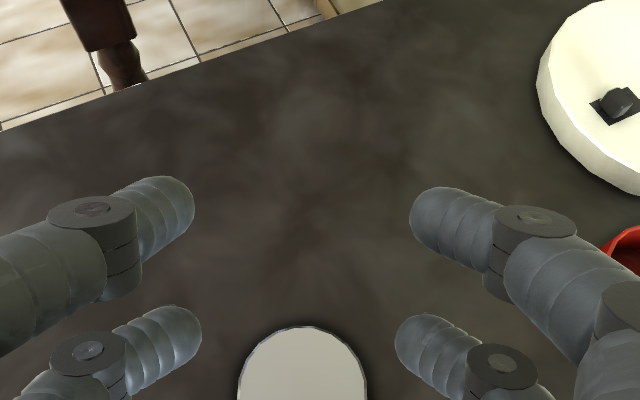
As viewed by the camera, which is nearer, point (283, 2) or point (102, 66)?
point (102, 66)

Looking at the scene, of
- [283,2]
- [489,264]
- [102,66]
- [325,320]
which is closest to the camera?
[489,264]

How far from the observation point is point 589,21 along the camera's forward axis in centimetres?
34.1

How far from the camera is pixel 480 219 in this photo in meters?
0.111

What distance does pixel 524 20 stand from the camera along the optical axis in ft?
1.215

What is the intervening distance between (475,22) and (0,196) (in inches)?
12.74

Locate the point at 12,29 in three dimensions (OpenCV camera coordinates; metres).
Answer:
(-0.797, -0.442, 1.354)

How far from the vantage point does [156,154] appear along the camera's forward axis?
1.020ft

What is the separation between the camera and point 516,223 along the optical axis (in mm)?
104

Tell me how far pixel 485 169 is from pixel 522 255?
22.6 cm

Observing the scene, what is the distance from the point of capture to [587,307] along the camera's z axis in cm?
8.2

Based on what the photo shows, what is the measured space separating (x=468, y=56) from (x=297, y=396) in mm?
245

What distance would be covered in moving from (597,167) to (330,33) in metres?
0.190

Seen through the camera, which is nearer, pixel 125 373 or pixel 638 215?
pixel 125 373

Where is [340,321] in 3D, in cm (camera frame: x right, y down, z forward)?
(1.1, 6.3, 27.0)

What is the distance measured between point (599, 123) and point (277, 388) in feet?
0.768

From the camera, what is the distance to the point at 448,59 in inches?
13.85

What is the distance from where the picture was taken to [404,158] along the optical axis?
12.42 inches

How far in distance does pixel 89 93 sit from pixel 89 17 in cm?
84.1

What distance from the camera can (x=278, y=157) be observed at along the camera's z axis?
0.313 meters

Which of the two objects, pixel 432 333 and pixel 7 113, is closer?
pixel 432 333

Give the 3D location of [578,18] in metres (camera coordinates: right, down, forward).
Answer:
(0.169, -0.119, 0.342)

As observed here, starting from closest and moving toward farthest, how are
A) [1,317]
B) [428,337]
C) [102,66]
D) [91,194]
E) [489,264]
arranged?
1. [1,317]
2. [489,264]
3. [428,337]
4. [91,194]
5. [102,66]
